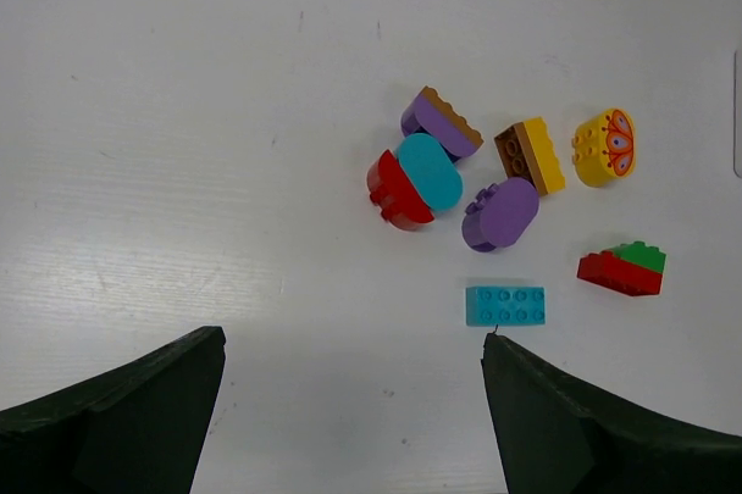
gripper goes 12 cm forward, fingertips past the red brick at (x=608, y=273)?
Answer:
Nope.
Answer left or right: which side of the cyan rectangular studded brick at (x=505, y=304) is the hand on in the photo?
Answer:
Left.
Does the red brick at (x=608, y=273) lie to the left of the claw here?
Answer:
Nope.
